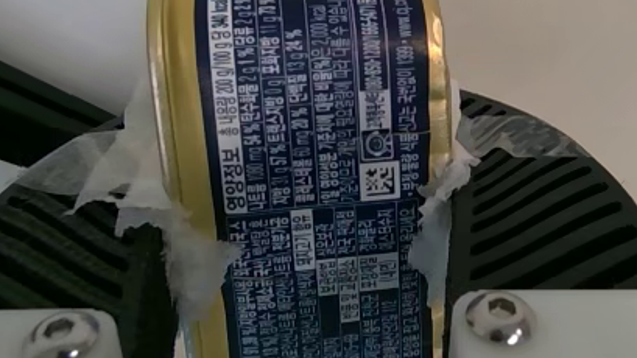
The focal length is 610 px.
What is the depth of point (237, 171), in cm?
9.8
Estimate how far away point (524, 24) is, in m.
0.320
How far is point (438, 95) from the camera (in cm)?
10.1
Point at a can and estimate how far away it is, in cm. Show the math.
Location: (302, 86)
Edges: (188, 212), (423, 183)
Span in the image = √((423 - 188)² + (212 - 183)²) = 237 px
True span ≈ 3.9 cm
Distance from the camera = focal length × true span / span in the image = 610 × 3.9 / 237 = 10.0 cm
